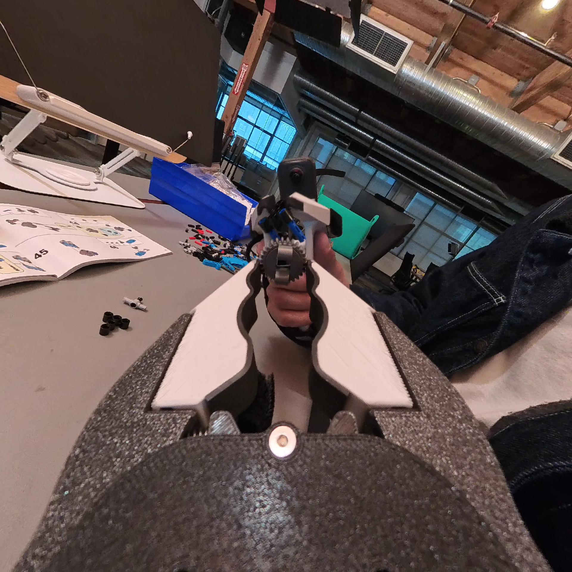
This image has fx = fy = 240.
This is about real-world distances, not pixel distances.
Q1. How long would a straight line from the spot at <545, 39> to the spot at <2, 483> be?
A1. About 180.5 in

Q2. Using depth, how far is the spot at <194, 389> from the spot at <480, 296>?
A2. About 14.1 in

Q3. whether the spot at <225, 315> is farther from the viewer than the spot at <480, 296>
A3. No

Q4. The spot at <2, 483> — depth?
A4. About 4.7 in

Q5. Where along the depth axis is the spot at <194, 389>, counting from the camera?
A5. About 2.6 in

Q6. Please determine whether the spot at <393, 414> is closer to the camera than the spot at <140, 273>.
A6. Yes

